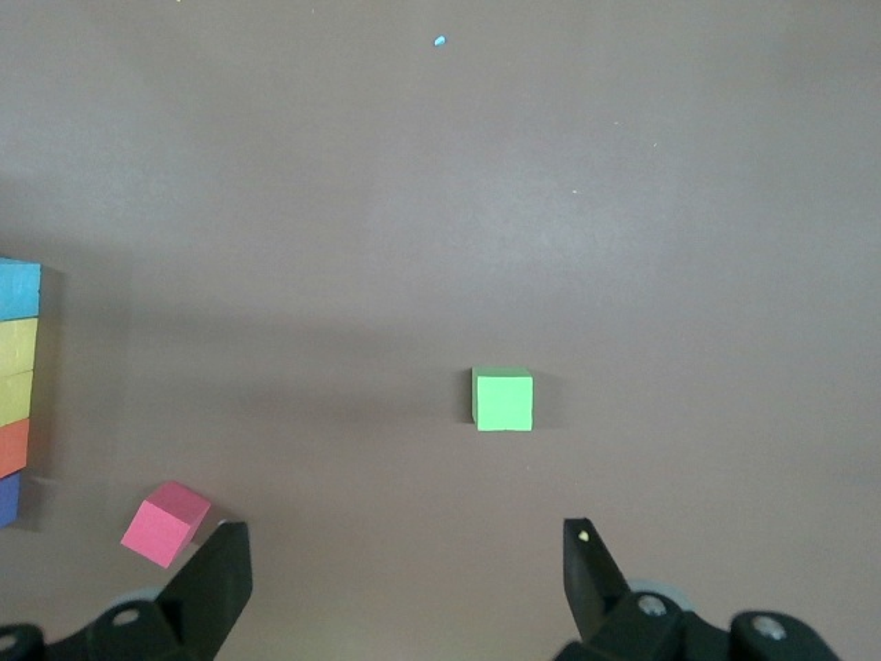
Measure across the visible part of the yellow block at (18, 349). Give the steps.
Physical span ≈ 6.2 cm
Edges: (18, 320), (18, 372)
Span in pixels = 372 − 320 = 52 px
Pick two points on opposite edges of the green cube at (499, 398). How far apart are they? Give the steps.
Physical span ≈ 6.3 cm
Edges: (472, 398), (532, 398)
Span in pixels = 532 − 472 = 60 px
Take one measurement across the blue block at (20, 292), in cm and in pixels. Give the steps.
Physical span ≈ 6.2 cm
Edges: (20, 262), (20, 317)
Span in pixels = 317 − 262 = 55 px
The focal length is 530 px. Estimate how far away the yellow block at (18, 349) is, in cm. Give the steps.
Distance from the camera = focal length × physical span / span in pixels = 530 × 6.2 / 52 = 63.2 cm
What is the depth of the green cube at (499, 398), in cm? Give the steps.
Distance from the camera = focal length × physical span / span in pixels = 530 × 6.3 / 60 = 55.6 cm
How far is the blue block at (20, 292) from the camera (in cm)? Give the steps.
Distance from the camera = focal length × physical span / span in pixels = 530 × 6.2 / 55 = 59.7 cm
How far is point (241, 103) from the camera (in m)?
0.589
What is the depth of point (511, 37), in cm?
57.9
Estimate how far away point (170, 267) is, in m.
0.613
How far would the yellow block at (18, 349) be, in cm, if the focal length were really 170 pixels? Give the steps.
Distance from the camera = focal length × physical span / span in pixels = 170 × 6.2 / 52 = 20.3 cm
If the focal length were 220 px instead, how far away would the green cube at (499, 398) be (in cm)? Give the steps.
Distance from the camera = focal length × physical span / span in pixels = 220 × 6.3 / 60 = 23.1 cm
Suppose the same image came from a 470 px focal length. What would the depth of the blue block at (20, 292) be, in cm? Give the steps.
Distance from the camera = focal length × physical span / span in pixels = 470 × 6.2 / 55 = 53.0 cm
